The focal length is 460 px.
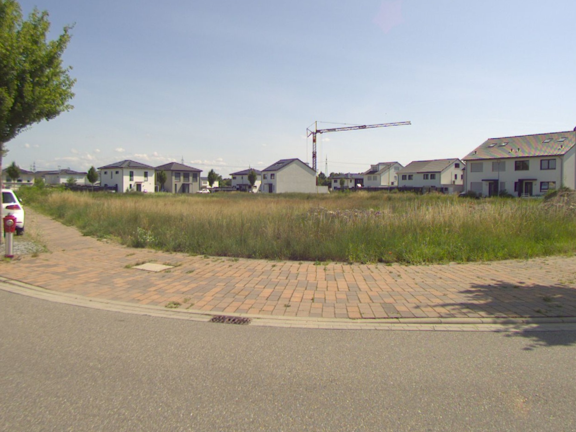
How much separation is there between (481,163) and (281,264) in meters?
69.0

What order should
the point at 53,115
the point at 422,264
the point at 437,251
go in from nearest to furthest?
the point at 422,264 → the point at 437,251 → the point at 53,115

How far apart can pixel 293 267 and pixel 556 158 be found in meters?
65.2

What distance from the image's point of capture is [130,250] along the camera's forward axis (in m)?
10.6

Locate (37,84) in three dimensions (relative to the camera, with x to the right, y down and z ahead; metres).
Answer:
(-6.58, -3.31, 11.37)

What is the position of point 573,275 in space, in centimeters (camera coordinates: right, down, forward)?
(485, 96, 831)

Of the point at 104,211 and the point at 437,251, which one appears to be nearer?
the point at 437,251

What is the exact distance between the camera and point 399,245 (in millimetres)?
9944

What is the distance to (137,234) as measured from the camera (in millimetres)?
11302

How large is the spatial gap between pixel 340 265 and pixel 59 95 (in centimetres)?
794

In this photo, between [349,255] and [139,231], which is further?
[139,231]

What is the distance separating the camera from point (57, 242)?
39.6ft

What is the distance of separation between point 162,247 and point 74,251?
6.69 feet

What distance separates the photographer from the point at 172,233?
11.3 meters

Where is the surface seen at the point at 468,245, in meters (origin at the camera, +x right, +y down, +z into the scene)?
(3.89, 0.60, 10.34)

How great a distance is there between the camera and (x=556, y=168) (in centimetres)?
6252

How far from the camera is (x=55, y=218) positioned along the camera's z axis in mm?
19713

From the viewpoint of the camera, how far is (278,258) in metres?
9.44

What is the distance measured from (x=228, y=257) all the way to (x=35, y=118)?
5916mm

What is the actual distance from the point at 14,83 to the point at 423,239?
408 inches

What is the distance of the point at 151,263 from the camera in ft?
30.0

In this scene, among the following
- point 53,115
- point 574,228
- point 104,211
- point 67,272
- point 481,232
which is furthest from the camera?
point 104,211

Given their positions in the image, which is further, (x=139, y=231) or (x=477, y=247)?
(x=139, y=231)
